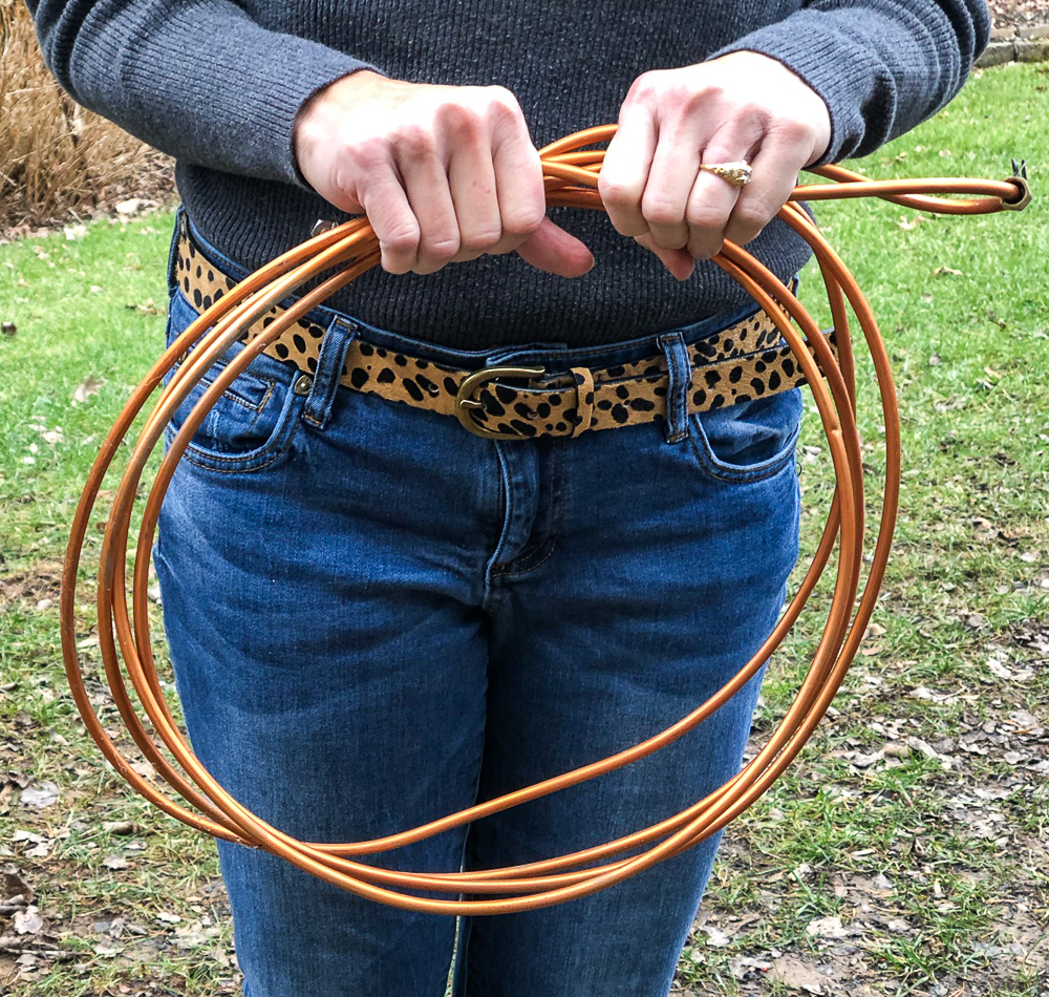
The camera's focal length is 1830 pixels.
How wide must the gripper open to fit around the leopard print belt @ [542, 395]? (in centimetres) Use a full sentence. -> Side to side, the width of the leopard print belt @ [542, 395] is about 3.9 cm.
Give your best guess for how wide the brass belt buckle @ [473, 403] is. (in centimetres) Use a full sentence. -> In reality, the brass belt buckle @ [473, 403] is 4.9 cm wide.
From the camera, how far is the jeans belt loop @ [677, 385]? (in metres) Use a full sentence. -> The estimated depth of the jeans belt loop @ [677, 385] from the camera is 1.041 m.
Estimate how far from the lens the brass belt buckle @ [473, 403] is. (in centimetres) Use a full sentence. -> The camera is separated from the brass belt buckle @ [473, 403] by 100.8 cm.
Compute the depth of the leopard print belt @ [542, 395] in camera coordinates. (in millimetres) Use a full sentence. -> Relative to the camera, the leopard print belt @ [542, 395] sits at a depth of 1013 mm.
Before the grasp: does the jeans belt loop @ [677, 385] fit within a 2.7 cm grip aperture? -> Yes.
